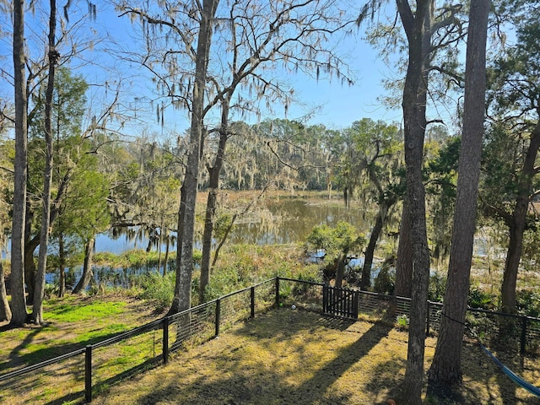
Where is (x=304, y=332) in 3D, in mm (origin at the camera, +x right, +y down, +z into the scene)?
(705, 2673, 6961)

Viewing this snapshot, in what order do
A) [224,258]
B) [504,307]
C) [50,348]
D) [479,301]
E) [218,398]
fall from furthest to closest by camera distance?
[224,258], [479,301], [504,307], [50,348], [218,398]

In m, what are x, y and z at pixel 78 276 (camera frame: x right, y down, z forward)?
(-9.89, 3.82, 17.45)

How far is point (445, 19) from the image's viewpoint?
7.59m

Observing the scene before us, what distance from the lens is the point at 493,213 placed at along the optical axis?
8.66 m

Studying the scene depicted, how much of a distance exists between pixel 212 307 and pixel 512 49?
28.9 ft

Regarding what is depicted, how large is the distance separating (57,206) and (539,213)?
13.9 metres

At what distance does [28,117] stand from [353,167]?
10102mm

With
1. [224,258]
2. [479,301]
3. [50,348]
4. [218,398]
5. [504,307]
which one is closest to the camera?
[218,398]

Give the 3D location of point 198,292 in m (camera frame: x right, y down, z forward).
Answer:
(-2.24, 2.82, 10.59)

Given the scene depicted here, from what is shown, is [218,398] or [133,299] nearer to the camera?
[218,398]

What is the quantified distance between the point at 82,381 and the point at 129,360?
892 mm

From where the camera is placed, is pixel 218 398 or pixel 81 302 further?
pixel 81 302

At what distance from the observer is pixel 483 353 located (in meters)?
6.03

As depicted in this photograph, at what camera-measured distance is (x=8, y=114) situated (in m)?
9.95

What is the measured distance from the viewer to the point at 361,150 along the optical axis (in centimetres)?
1170

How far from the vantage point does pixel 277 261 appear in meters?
15.3

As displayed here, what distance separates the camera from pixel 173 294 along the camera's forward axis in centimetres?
1080

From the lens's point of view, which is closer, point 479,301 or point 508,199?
point 508,199

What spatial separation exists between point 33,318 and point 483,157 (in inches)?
457

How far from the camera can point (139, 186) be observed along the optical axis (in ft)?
29.1

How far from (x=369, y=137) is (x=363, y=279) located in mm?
5157

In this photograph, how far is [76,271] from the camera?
59.0 ft
